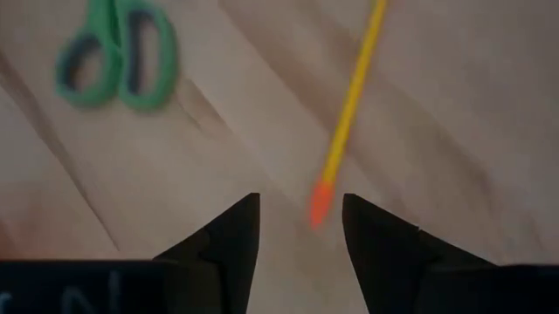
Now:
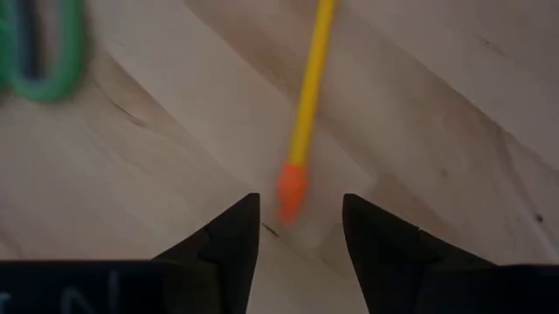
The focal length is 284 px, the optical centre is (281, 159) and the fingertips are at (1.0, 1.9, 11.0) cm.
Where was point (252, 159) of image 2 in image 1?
[292, 173]
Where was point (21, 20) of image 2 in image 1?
[131, 48]
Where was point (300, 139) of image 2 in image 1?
[331, 162]
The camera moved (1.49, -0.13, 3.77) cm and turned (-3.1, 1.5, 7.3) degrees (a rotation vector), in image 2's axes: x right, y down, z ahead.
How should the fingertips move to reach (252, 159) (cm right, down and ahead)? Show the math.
Same point in image 1: (292, 173)
Lens distortion: small
Without the rotation = (292, 173) rotated by (3.1, -1.5, -7.3) degrees = (285, 157)
Disparity in x = 285 - 252 = 33 px
Pixels from centre = 285 - 281 = 4 px
Depth = (focal length · move right - pixels from centre · move ahead) / disparity = (284 · 1.49 - 4 · 3.77) / 33 = (423.16 - 15.08) / 33 = 408.08 / 33 = 12.4 cm
Right of the camera = (x - centre x) · depth / focal length = (252 - 281) · 12.4 / 284 = -1.3 cm
Down from the camera = (y - centre y) · depth / focal length = (159 - 159) · 12.4 / 284 = 0.0 cm
From the fingertips = (right, down, depth) - fingertips = (-1.3, 0.0, 12.4) - (1.0, 1.9, 11.0) = (-2.3, -1.9, 1.4) cm
Between the fingers? no
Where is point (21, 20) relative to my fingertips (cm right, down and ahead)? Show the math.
Same point in image 1: (131, 48)
Lens distortion: small
Without the rotation = (131, 48) rotated by (3.1, -1.5, -7.3) degrees = (104, 49)
Disparity in x = 104 - 21 = 83 px
Pixels from centre = 104 - 281 = -177 px
Depth = (focal length · move right - pixels from centre · move ahead) / disparity = (284 · 1.49 - (-177) · 3.77) / 83 = (423.16 - (-667.29)) / 83 = 1090.45 / 83 = 13.1 cm
Right of the camera = (x - centre x) · depth / focal length = (21 - 281) · 13.1 / 284 = -12.0 cm
Down from the camera = (y - centre y) · depth / focal length = (20 - 159) · 13.1 / 284 = -6.4 cm
From the fingertips = (right, down, depth) - fingertips = (-12.0, -6.4, 13.1) - (1.0, 1.9, 11.0) = (-13.0, -8.3, 2.1) cm
Between the fingers? no
